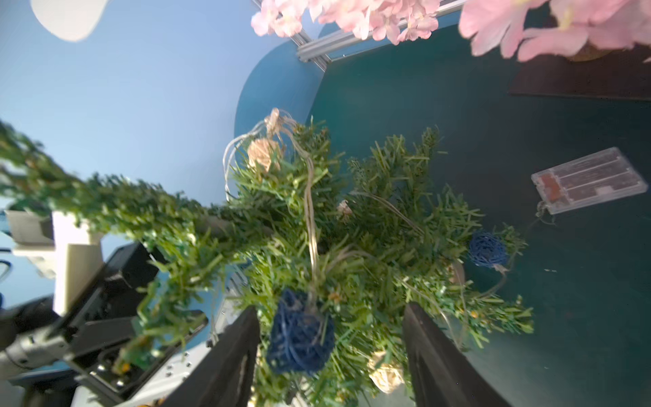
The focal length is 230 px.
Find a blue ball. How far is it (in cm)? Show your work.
Position in the image: (299, 351)
Endpoints: (271, 328), (334, 341)
Size in pixels = √((334 - 271)² + (341 - 328)²) = 64 px
Physical size ≈ 2.7 cm
Distance from the camera = focal length · physical size / size in pixels = 230 · 2.7 / 64 = 9.7 cm
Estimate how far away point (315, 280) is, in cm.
10.3
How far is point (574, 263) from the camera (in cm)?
26.2
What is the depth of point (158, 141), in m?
0.575
